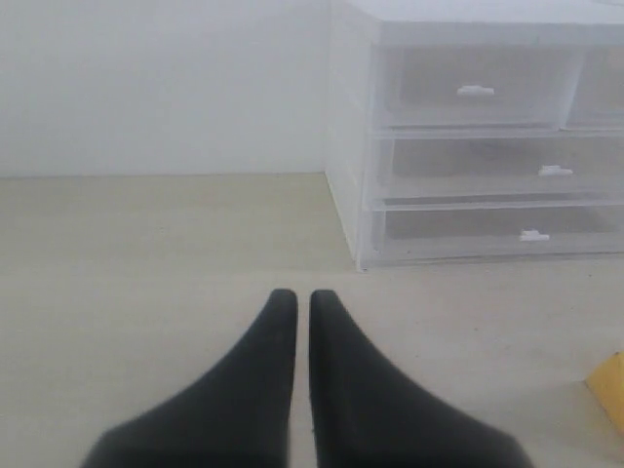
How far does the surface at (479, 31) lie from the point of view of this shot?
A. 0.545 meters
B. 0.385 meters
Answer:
B.
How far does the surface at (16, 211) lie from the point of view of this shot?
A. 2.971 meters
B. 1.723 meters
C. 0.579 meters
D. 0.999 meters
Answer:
C.
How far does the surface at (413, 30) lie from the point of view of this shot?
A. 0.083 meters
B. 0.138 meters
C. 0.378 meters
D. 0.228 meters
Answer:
C.
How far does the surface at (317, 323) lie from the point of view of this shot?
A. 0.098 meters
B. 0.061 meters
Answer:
A.
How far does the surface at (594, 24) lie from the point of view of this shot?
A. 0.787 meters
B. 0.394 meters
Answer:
B.
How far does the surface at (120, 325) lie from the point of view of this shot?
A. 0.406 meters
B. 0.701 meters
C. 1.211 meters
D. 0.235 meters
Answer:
A.
